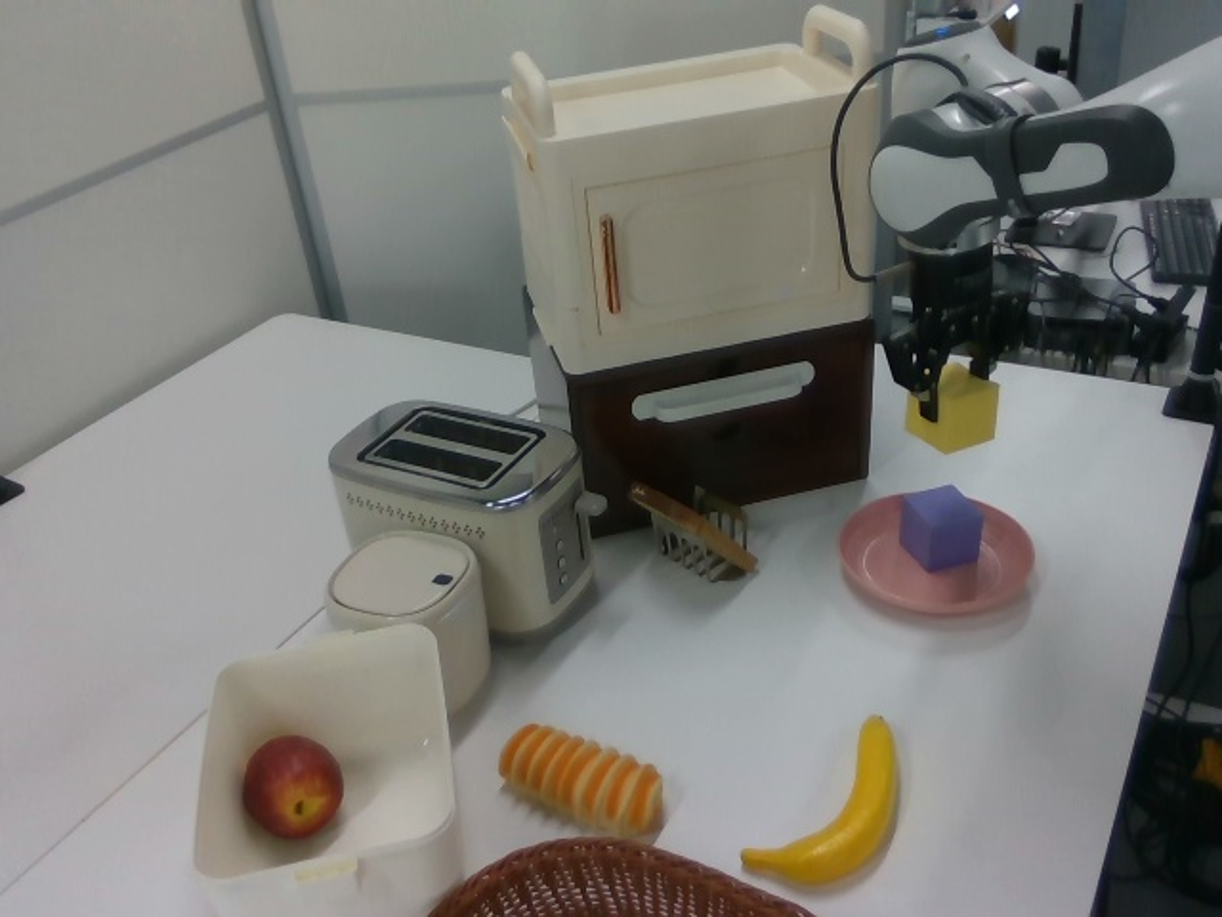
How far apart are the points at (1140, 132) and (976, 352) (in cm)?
42.6
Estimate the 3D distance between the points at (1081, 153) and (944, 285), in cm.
29.1
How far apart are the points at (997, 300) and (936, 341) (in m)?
0.077
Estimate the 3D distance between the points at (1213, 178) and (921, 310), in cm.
36.4
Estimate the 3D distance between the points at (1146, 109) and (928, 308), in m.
0.354
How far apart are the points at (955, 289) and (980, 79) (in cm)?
19.0
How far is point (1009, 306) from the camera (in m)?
1.097
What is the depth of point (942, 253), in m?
1.029
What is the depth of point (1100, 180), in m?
0.747
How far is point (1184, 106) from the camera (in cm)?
70.3
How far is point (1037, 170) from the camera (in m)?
0.779
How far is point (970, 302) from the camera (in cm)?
104.3
